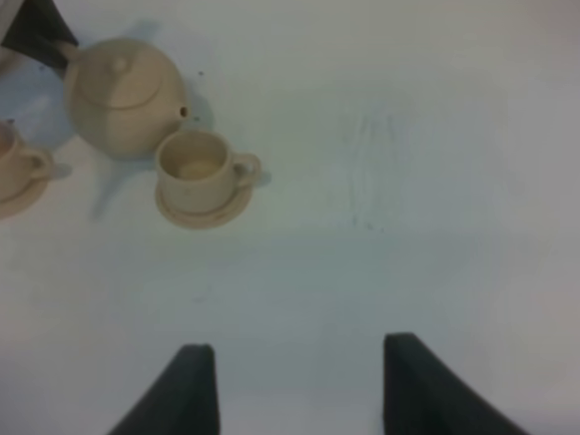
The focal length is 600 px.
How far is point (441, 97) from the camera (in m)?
0.536
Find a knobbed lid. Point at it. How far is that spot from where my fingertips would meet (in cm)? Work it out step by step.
Where the fingertips would meet: pixel (292, 369), depth ≈ 12.0 cm
Knobbed lid: pixel (118, 70), depth ≈ 43.5 cm
Forward = object depth - fingertip depth = 43.5 - 12.0 = 31.5 cm
Right of the fingertips ≈ -11.3 cm
Down from the fingertips ≈ -13.4 cm
Distance = √(forward² + right² + down²) = √(31.5² + (-11.3)² + (-13.4)²) = 36.0 cm
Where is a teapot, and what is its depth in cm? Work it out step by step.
Location: (125, 103)
Edges: (119, 38), (131, 157)
Apparent size = √((131 - 119)² + (157 - 38)²) = 120 px
True size ≈ 8.9 cm
Distance = focal length × true size / apparent size = 600 × 8.9 / 120 = 44.5 cm
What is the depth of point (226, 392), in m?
0.379
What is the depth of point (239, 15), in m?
0.627
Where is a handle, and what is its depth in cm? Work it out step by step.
Location: (249, 161)
Edges: (246, 153), (251, 185)
Apparent size = √((251 - 246)² + (185 - 153)²) = 32 px
True size ≈ 2.6 cm
Distance = focal length × true size / apparent size = 600 × 2.6 / 32 = 48.8 cm
